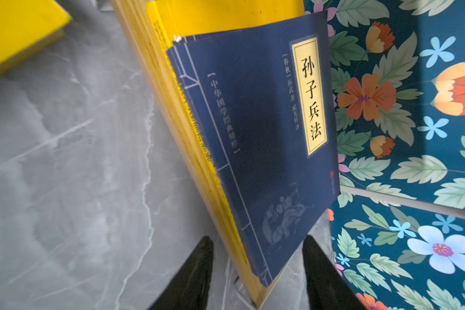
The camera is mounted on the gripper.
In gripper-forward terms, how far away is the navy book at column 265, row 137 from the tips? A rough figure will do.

About 6 cm along the axis.

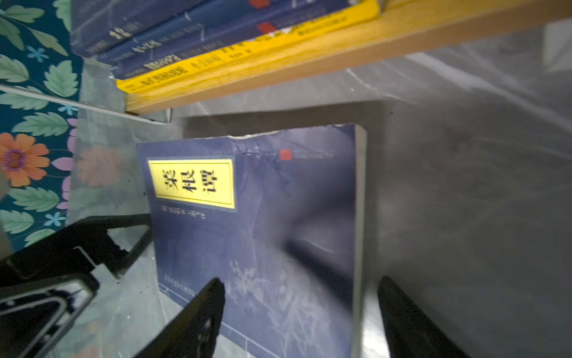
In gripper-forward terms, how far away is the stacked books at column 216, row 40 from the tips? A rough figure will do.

About 4 cm along the axis.

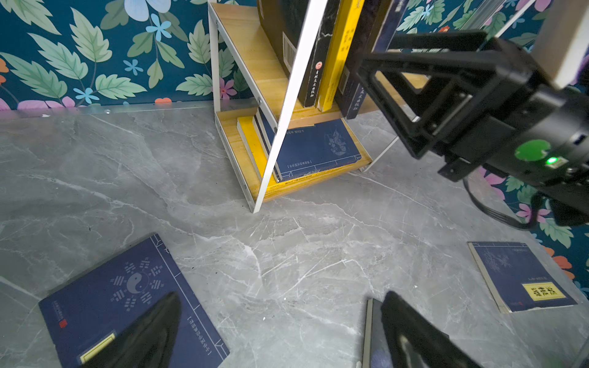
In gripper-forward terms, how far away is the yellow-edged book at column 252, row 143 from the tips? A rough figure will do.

About 30 cm along the axis.

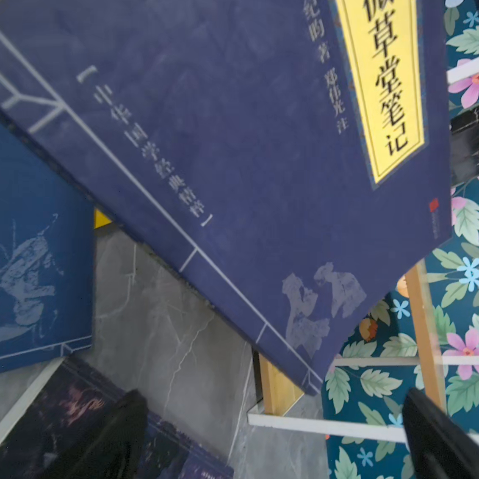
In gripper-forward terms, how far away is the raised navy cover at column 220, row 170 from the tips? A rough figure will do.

About 4 cm along the axis.

